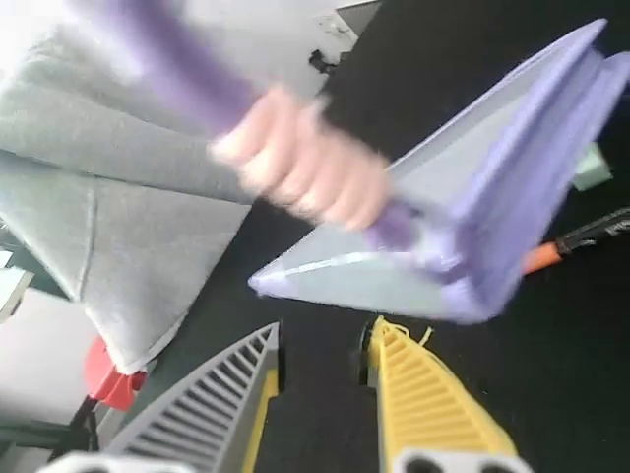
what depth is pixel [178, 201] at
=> 44.2cm
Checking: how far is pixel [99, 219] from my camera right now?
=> 40.7cm
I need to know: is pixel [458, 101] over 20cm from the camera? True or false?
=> true
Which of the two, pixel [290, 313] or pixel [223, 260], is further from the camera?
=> pixel [223, 260]
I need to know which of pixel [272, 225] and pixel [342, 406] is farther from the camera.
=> pixel [272, 225]
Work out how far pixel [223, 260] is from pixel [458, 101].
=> 27.9cm
